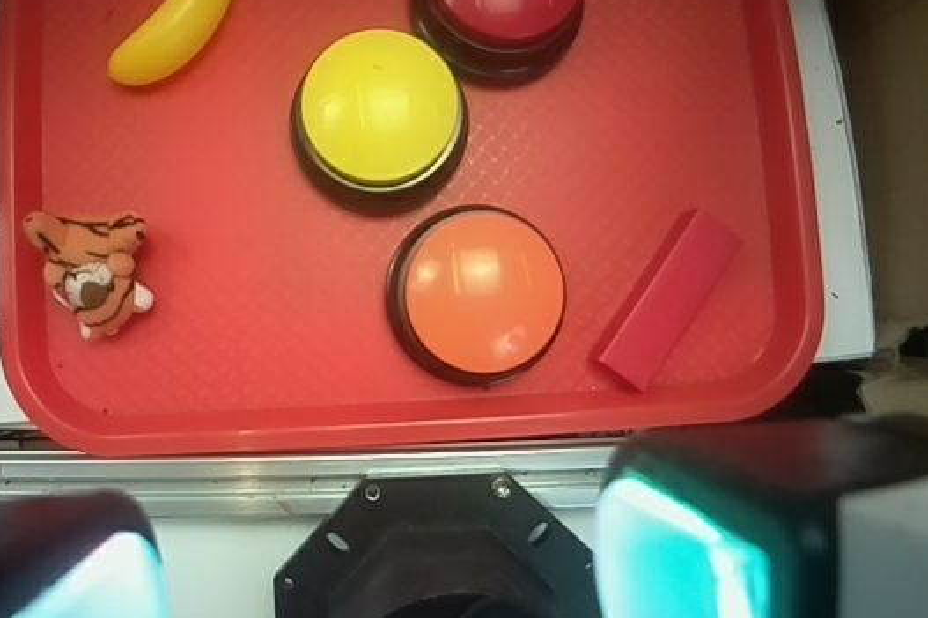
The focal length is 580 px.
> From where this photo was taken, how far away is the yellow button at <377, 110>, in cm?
27.1
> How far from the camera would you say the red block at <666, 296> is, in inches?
11.6
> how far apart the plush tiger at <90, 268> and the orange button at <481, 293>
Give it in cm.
18.7
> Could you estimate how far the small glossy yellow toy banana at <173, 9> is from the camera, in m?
0.286
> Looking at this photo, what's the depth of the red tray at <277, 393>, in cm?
29.8
